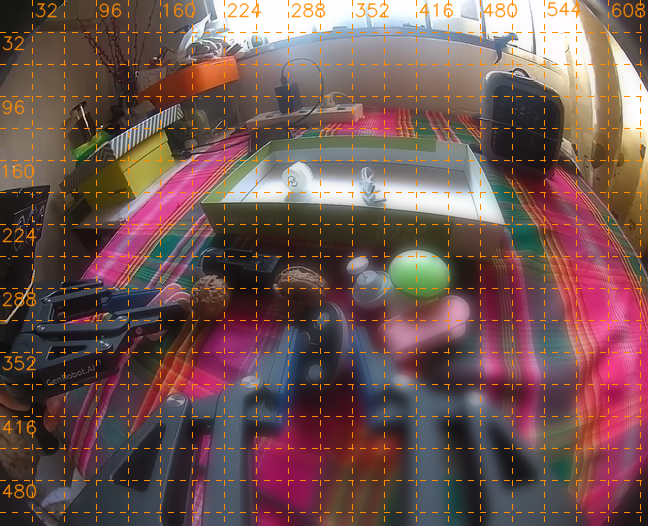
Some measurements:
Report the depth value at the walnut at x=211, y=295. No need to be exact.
0.15 metres
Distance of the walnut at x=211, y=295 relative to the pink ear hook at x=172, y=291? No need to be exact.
0.05 metres
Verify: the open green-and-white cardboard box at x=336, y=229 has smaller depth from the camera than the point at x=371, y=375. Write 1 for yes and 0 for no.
0
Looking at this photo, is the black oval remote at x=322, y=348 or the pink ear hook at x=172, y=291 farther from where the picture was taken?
The pink ear hook
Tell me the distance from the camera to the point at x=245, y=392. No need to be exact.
0.07 metres
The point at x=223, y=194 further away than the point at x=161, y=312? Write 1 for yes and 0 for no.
1
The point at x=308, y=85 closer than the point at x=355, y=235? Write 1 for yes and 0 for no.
0
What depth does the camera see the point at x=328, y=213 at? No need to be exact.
0.17 metres
